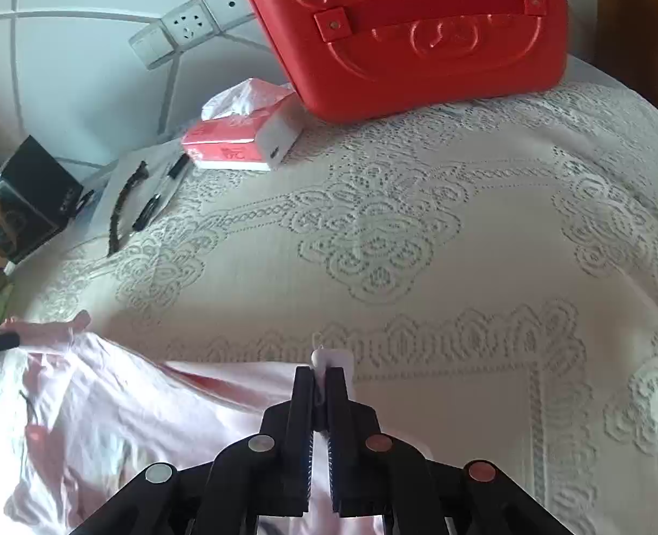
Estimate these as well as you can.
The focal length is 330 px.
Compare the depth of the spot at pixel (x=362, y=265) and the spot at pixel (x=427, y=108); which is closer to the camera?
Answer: The spot at pixel (x=362, y=265)
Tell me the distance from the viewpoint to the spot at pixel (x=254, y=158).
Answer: 31.1 centimetres
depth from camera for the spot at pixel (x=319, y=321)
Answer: 23.2 centimetres
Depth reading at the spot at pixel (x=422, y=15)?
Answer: 21.0 centimetres
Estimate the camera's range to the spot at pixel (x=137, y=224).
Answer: 35.9 centimetres
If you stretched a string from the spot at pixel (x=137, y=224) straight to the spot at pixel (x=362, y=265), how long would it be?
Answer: 28.8 centimetres
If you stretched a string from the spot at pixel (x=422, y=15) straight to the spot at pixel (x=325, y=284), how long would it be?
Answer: 23.9 centimetres
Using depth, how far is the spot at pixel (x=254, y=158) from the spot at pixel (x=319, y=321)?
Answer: 17.8 centimetres
